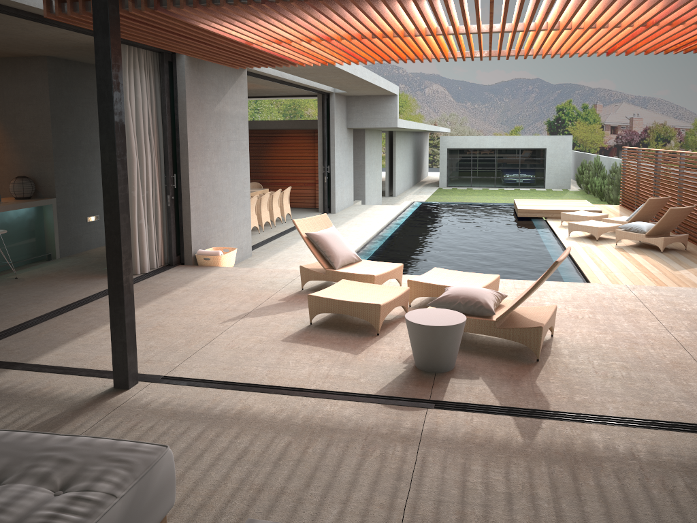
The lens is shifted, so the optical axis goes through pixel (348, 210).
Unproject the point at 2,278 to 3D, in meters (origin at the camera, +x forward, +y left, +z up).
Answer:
(7.71, 4.44, -0.86)

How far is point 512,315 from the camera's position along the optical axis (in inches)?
208

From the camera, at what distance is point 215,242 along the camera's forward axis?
9203 mm

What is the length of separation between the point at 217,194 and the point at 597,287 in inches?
217

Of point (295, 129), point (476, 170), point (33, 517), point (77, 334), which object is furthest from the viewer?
point (476, 170)

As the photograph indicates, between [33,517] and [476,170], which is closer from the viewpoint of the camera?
[33,517]

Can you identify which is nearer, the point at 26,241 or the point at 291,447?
the point at 291,447

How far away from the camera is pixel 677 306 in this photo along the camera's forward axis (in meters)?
6.29

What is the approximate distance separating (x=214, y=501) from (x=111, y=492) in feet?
2.43

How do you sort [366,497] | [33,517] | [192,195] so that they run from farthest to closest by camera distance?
1. [192,195]
2. [366,497]
3. [33,517]

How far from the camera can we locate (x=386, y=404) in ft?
13.1

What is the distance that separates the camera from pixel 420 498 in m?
2.96

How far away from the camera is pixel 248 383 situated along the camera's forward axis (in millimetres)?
4410

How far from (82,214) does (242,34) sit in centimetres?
513

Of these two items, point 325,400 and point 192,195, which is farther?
point 192,195

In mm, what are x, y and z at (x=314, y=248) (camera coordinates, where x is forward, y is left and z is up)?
(6991, 399, -440)

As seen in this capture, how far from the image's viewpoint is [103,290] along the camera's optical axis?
7051 mm

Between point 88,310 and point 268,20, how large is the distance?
3.54 metres

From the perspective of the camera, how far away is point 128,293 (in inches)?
167

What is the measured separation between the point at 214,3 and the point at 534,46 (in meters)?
4.48

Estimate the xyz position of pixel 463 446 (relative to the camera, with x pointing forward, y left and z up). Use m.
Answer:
(3.45, -0.66, -1.35)

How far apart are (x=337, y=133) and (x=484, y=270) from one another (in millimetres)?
8131

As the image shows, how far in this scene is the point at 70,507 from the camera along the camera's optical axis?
2.23 meters
